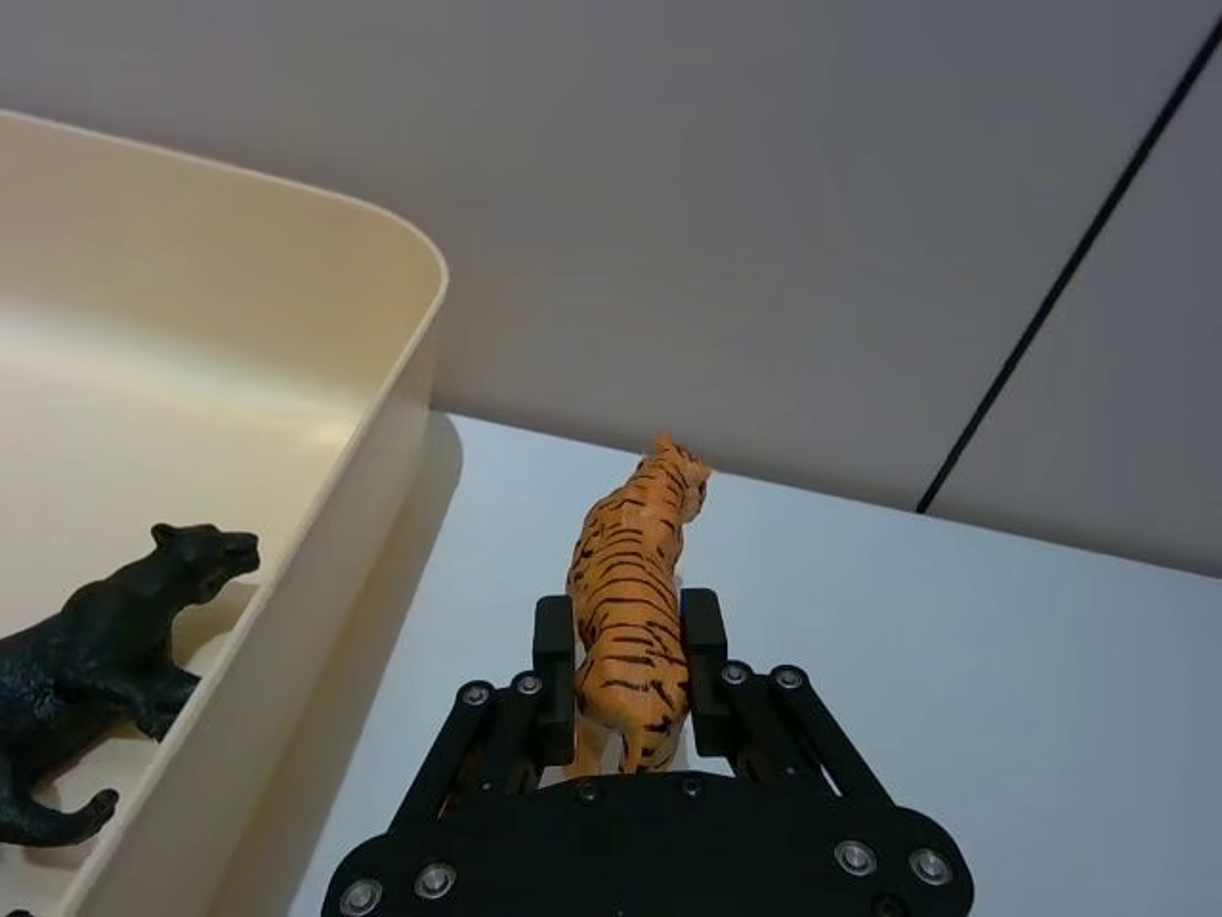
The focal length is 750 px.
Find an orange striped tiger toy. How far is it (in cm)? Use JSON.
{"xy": [621, 591], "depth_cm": 16.4}
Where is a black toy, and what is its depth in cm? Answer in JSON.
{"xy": [96, 663], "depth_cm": 17.0}
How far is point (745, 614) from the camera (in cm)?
25.5
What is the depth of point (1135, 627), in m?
0.281
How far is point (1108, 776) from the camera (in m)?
0.238
